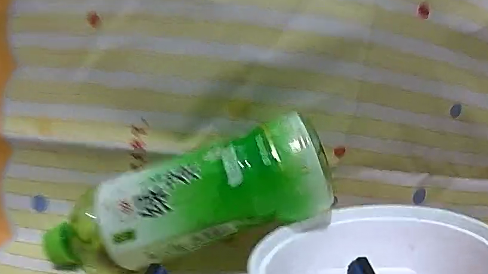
Question: Give your best guess for how wide the green plastic bottle is. Answer in meters.
Answer: 0.059 m

